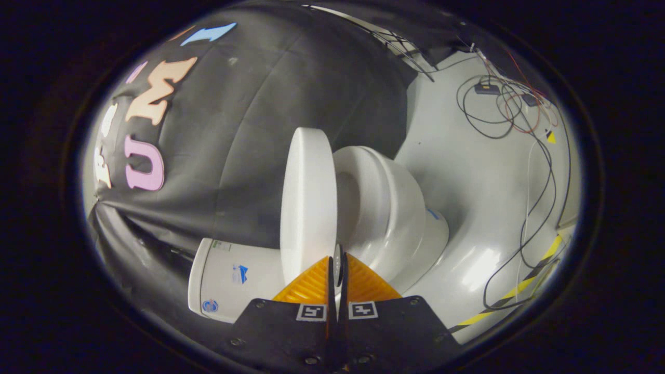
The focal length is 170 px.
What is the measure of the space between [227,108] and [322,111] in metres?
0.380

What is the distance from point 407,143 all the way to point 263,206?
0.790 metres

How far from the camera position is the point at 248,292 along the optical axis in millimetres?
334

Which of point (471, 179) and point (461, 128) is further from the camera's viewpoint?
point (461, 128)

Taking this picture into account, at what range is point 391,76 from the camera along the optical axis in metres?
0.613

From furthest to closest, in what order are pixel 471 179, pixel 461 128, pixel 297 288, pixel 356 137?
1. pixel 356 137
2. pixel 461 128
3. pixel 471 179
4. pixel 297 288

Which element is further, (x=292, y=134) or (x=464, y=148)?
(x=292, y=134)

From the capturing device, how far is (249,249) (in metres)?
0.499

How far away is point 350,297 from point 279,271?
0.464 meters

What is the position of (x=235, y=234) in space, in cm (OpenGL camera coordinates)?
(-53.3, -24.2, -75.8)

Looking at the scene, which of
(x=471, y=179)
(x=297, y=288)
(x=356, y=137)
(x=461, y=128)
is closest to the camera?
(x=297, y=288)

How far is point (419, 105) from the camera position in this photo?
2.375 feet

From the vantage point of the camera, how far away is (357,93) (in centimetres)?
58.9

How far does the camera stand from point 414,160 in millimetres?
714

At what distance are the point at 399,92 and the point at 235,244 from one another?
3.450ft

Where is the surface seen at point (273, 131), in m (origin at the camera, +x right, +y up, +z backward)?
(-0.243, 0.272, -0.579)

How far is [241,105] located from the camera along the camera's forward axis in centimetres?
48.1

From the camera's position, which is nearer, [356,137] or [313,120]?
[313,120]

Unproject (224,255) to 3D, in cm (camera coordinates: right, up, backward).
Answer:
(-35.2, -22.3, -41.5)

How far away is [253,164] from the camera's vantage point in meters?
0.622

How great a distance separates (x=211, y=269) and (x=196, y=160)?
0.505 metres

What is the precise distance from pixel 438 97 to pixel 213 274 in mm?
1179

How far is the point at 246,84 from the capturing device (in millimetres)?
441
